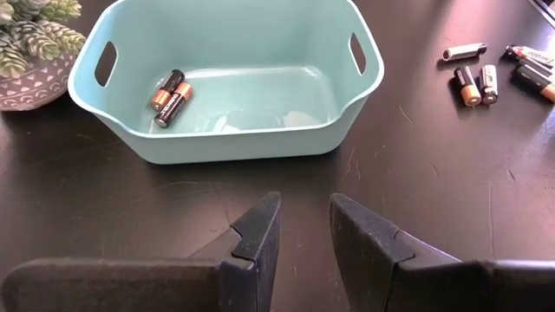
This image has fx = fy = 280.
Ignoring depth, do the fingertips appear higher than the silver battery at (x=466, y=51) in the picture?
no
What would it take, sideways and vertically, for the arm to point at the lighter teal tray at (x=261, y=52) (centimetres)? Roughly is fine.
left by 3, then up by 6
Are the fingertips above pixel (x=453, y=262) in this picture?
yes
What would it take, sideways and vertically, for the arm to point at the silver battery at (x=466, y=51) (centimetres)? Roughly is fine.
right by 20, then up by 6
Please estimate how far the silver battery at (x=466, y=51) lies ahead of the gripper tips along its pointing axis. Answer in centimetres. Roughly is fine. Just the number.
24
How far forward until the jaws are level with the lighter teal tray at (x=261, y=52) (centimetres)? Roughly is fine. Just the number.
20
